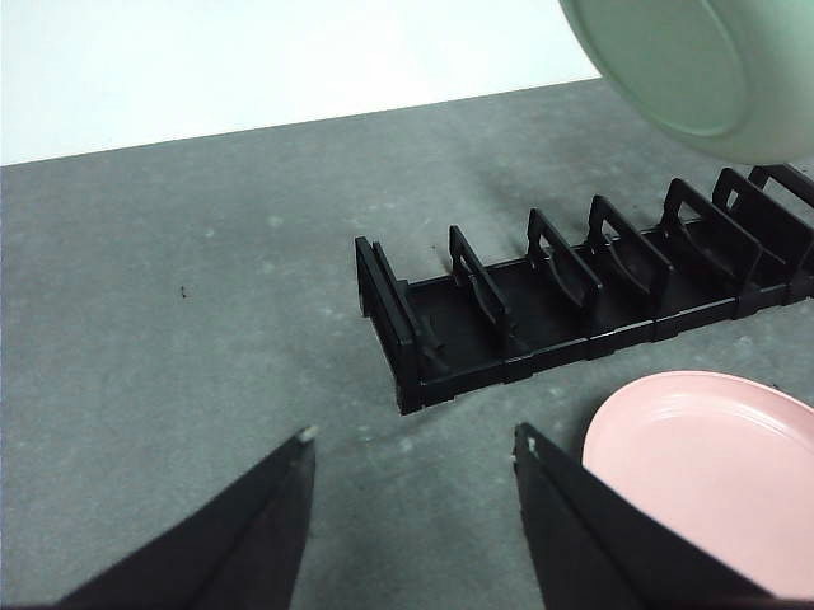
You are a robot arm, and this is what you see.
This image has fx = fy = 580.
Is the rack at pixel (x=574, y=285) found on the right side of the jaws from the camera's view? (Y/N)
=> Y
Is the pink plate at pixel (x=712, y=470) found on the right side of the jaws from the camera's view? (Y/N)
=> Y
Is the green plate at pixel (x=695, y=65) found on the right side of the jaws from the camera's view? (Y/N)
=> Y
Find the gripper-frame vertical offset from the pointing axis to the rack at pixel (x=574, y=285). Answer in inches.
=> down by 3.0 in
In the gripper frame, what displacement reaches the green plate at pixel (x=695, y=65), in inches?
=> right by 4.7 in, up by 3.2 in and forward by 6.6 in
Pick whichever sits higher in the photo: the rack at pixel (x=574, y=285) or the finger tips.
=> the rack at pixel (x=574, y=285)
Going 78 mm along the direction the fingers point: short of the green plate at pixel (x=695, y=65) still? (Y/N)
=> Y
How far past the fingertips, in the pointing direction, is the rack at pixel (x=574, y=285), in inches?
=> 13.3 in
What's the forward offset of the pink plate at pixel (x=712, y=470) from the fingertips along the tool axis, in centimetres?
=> 21.9 cm
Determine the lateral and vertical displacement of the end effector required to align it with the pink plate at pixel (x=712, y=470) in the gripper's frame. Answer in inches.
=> right by 7.7 in and down by 6.6 in
